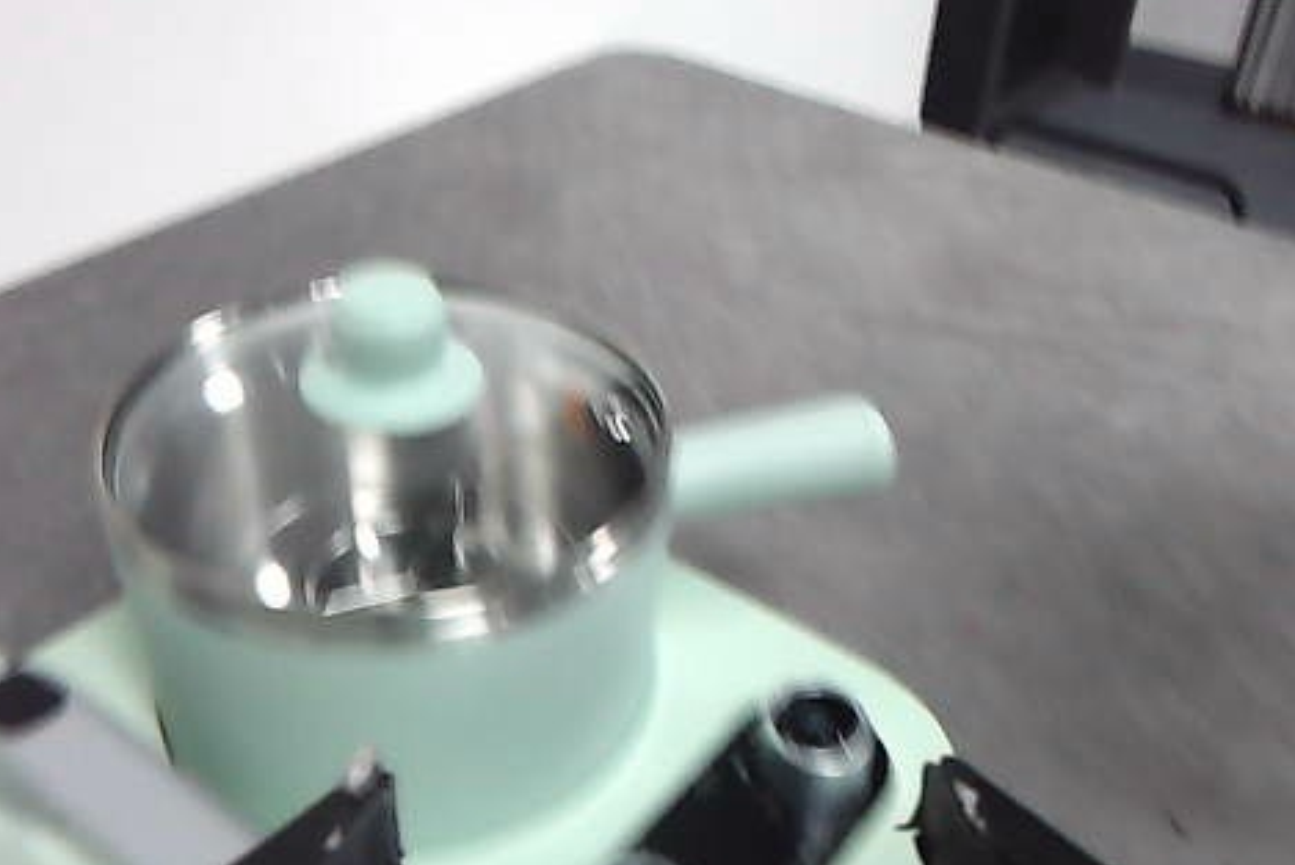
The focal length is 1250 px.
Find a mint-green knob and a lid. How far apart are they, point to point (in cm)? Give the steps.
Mint-green knob: at (393, 368), depth ≈ 32.7 cm
Lid: at (440, 432), depth ≈ 33.8 cm
Offset in the image plane ≈ 1.9 cm
Depth offset = 33.8 - 32.7 = 1.1 cm
Total distance = √(offset in the image plane² + depth offset²) = √(1.9² + 1.1²) = 2.2 cm
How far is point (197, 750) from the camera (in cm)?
34.1
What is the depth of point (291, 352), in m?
0.385
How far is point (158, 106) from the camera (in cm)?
72.4
